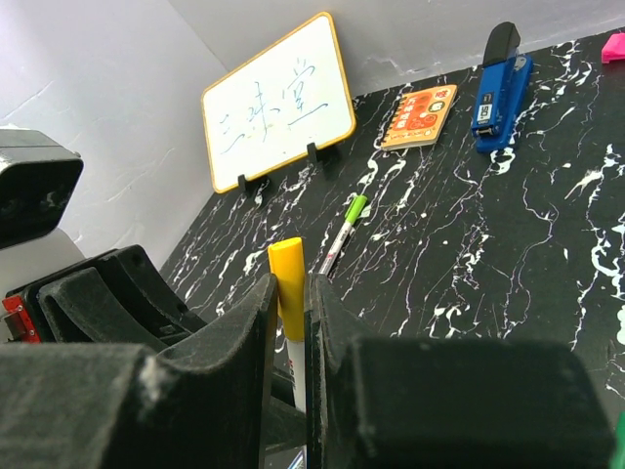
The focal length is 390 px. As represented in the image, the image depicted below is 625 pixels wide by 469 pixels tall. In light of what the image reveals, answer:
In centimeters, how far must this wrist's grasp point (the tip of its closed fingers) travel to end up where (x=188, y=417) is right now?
10.8

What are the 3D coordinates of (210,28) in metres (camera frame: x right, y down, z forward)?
(-0.200, -0.406, 0.740)

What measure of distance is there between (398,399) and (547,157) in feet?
1.320

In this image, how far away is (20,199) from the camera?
14.3 centimetres

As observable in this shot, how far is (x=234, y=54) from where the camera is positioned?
768mm

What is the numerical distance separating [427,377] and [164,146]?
79.3 centimetres

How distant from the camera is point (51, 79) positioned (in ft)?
2.010

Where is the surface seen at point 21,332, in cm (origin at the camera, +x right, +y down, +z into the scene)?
(-10.7, 3.5, 13.9)

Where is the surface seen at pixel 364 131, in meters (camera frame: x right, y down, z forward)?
(0.078, -0.162, 0.583)

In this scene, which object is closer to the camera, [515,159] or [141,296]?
[141,296]

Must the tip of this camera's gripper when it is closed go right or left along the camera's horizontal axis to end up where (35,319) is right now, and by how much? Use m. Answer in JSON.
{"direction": "left", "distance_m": 0.093}

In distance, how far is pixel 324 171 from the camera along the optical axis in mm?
580

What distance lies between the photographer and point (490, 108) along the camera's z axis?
1.280 ft

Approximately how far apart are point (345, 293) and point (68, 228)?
1.680ft

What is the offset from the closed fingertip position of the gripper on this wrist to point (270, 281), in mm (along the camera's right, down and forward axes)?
(-6, -2, -20)

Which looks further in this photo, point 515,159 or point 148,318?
point 515,159

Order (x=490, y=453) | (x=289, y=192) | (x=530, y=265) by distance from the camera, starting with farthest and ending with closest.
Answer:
(x=289, y=192) > (x=530, y=265) > (x=490, y=453)

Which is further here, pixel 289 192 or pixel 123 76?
pixel 123 76

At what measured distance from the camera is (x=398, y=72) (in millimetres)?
610

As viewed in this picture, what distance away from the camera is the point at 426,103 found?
1.677ft

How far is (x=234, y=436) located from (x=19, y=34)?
2.499 ft

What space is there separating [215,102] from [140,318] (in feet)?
2.030

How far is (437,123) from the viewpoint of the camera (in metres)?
0.474

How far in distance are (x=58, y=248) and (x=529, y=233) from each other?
337mm

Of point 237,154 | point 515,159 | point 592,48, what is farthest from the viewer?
point 237,154

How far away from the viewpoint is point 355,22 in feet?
1.915

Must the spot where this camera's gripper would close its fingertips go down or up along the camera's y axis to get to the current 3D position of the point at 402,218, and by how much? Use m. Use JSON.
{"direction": "up", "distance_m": 0.039}
